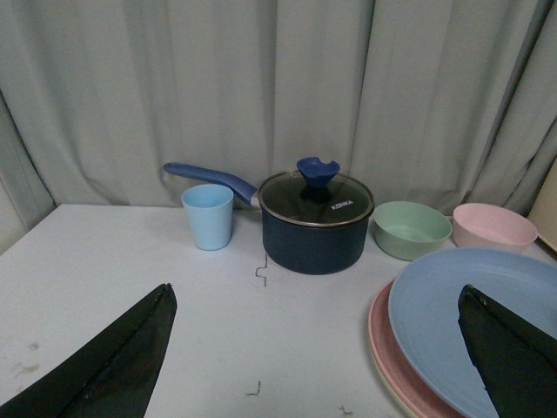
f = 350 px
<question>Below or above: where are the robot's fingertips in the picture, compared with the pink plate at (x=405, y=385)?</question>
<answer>above</answer>
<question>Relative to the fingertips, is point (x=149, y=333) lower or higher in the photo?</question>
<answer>lower</answer>
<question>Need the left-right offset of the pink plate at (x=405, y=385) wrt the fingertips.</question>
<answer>0.118 m right</answer>
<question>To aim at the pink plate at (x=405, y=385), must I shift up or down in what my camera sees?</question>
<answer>down</answer>
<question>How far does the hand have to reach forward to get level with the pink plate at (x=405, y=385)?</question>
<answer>approximately 0.135 m</answer>
